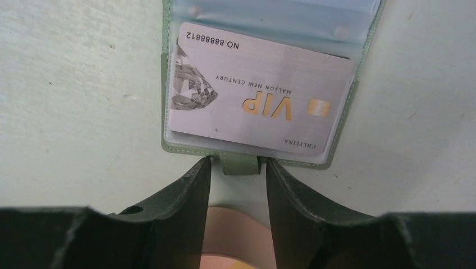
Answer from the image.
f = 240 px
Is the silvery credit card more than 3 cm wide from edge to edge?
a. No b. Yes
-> b.
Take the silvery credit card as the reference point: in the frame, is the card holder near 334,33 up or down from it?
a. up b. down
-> a.
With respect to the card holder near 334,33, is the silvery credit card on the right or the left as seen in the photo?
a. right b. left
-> b.
